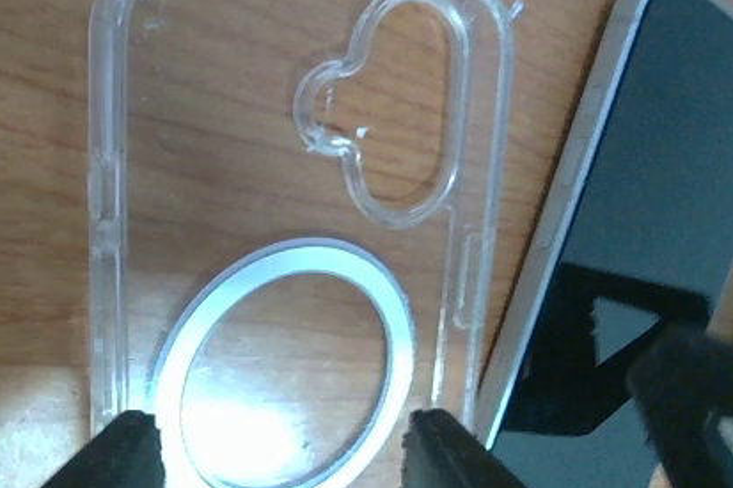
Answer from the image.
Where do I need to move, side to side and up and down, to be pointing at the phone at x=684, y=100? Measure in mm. Shift 94 mm to the right and 25 mm up.
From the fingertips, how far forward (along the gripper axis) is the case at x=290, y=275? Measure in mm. It's 38 mm.
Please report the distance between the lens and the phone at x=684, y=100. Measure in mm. The depth is 162 mm.
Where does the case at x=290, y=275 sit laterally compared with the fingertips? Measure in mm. Best guess: 1 mm to the right.
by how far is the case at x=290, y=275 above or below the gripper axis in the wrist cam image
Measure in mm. I'd say 5 mm up.
